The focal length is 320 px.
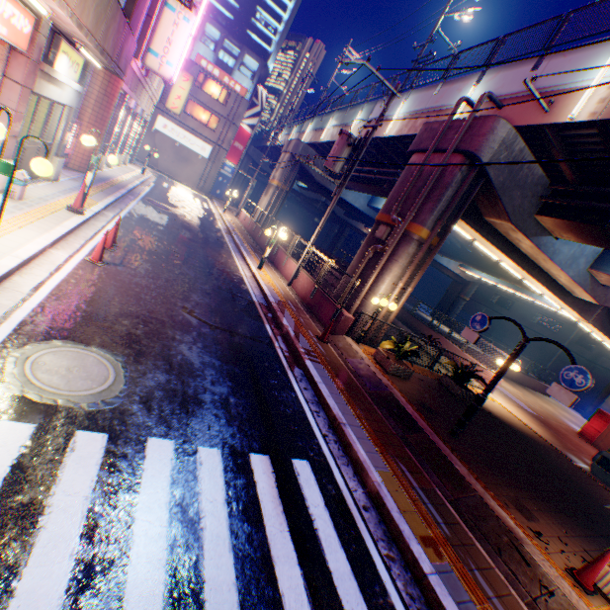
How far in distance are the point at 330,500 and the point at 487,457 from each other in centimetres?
595

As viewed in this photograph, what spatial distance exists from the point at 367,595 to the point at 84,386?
4444 millimetres

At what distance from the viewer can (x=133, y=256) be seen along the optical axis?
31.0 feet

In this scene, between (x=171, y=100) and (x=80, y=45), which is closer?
(x=80, y=45)

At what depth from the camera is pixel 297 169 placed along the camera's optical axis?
100ft

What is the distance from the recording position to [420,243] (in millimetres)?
12250

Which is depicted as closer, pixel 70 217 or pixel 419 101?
pixel 70 217

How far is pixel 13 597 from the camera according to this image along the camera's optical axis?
91.4 inches

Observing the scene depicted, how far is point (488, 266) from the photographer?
31966mm

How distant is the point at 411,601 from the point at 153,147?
140 feet

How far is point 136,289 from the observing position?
768cm

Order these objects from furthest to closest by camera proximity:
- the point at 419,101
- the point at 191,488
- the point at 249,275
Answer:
the point at 419,101
the point at 249,275
the point at 191,488

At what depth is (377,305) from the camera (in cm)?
1281

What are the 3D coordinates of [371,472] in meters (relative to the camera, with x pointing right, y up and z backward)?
(1.16, -2.93, -5.52)

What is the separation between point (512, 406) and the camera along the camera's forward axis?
54.5ft

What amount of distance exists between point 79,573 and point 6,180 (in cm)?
951

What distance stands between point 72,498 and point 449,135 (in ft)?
47.6

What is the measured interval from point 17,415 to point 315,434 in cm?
442

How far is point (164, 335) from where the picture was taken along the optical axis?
647 cm

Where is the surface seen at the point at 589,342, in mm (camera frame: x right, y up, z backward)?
(37861, -5009, -41738)

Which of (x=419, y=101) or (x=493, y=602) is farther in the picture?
(x=419, y=101)

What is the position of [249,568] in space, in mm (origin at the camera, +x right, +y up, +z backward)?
(-580, -2770, -3309)

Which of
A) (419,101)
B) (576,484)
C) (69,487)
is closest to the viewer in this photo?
(69,487)
